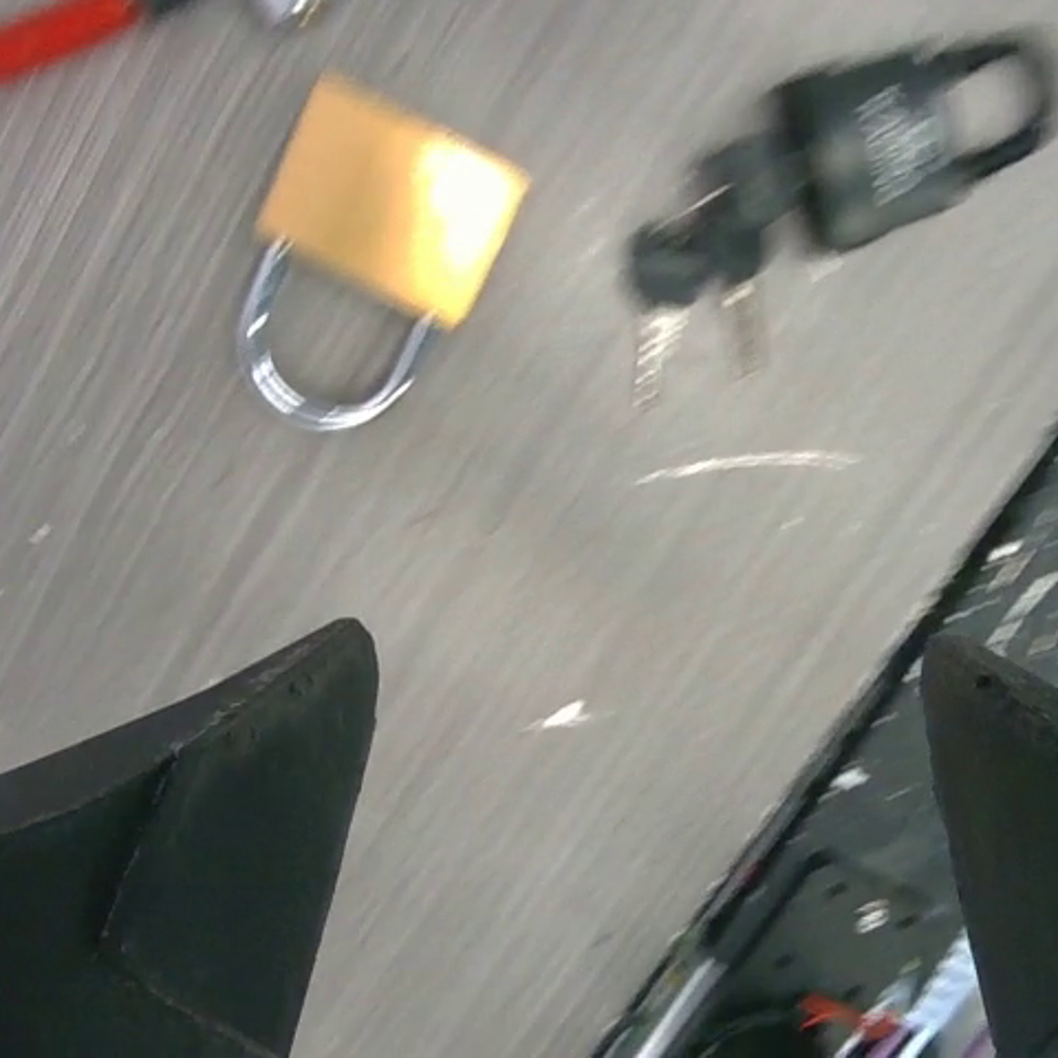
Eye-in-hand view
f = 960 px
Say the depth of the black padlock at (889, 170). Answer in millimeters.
around 302 millimeters

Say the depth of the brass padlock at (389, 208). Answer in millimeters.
around 286 millimeters

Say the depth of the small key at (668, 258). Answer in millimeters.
around 316 millimeters

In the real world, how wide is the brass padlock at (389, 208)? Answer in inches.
around 2.6 inches

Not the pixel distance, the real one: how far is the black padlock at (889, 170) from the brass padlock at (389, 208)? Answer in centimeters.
around 15.6 centimeters

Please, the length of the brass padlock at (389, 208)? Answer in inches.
around 4.1 inches

